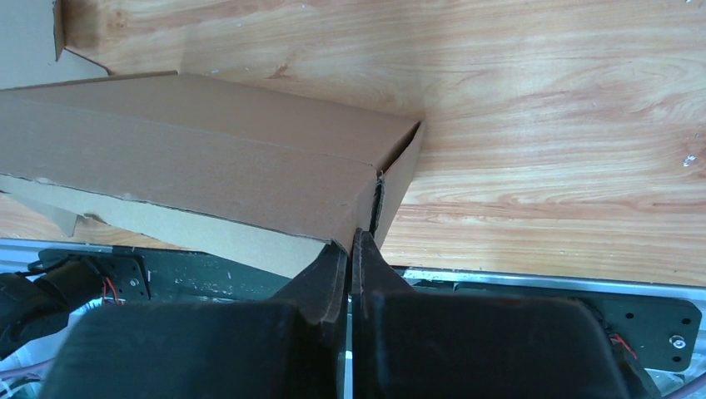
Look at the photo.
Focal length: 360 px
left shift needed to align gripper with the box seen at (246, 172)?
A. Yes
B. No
A.
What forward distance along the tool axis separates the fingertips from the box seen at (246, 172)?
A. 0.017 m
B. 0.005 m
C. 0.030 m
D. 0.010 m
C.
